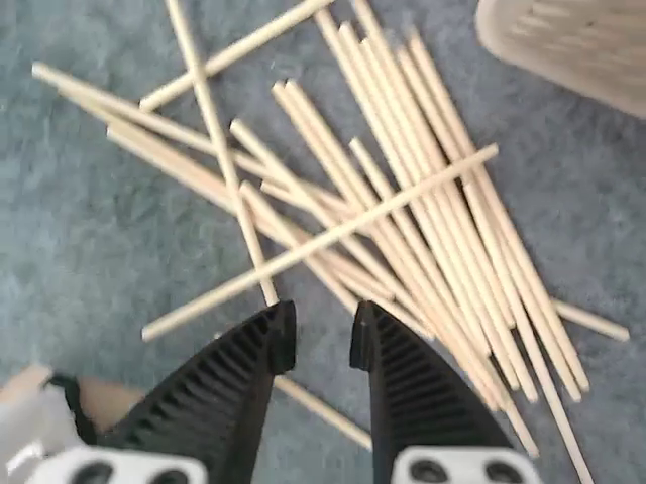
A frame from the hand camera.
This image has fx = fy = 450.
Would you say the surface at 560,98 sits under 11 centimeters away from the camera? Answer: no
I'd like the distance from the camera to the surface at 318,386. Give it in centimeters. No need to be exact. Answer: 25 centimeters
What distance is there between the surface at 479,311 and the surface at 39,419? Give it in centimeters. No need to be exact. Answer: 23 centimeters
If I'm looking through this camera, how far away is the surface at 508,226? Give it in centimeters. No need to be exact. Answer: 21 centimeters
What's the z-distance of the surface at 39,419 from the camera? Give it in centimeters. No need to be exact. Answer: 24 centimeters
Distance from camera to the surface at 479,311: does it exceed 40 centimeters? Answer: no
